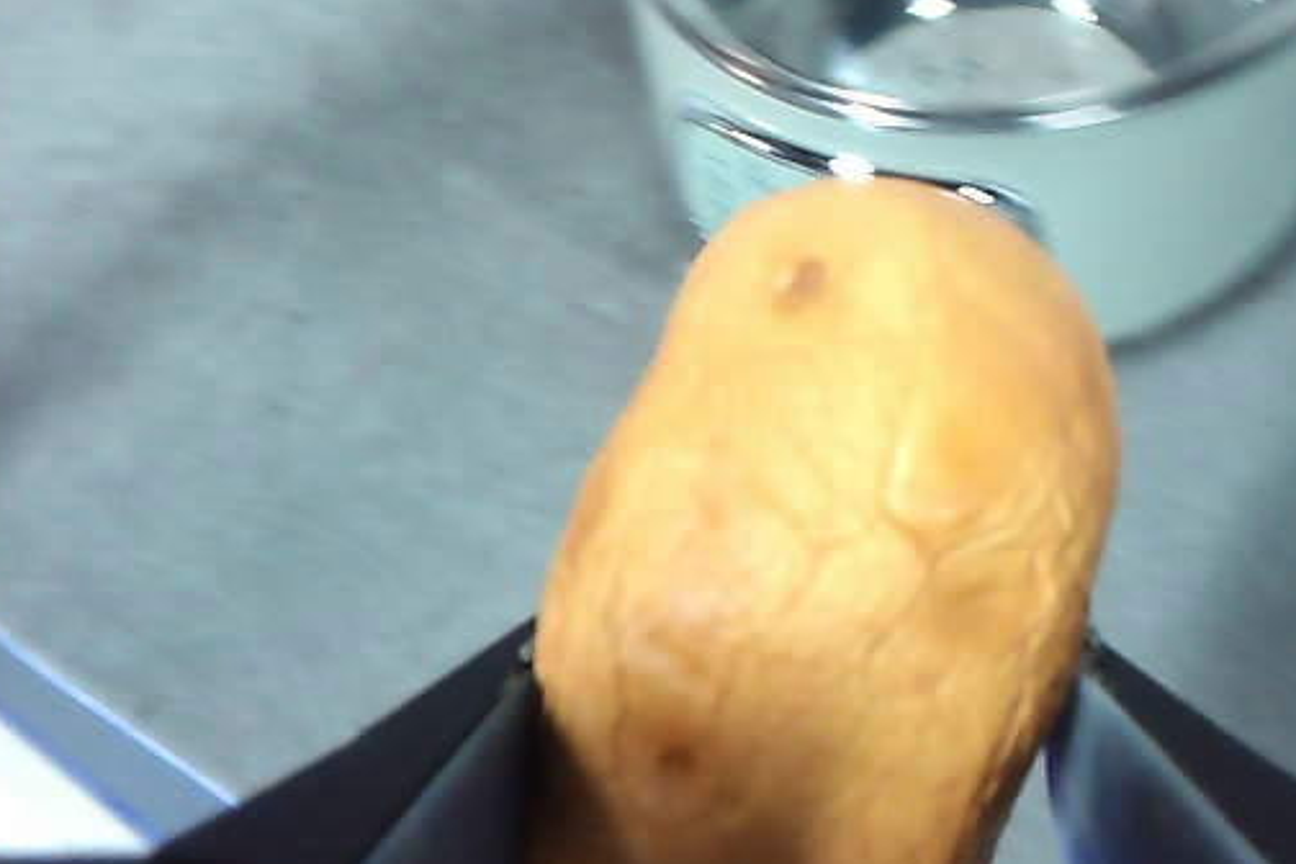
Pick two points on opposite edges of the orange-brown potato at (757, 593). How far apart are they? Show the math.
Actual size ~ 4.8 cm
Endpoints: (569, 524), (1061, 706)
Size in the image = sqrt((1061 - 569)**2 + (706 - 524)**2) = 525 px
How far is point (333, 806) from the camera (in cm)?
8.6
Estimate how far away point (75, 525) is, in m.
0.429
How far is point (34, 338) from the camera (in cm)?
47.5
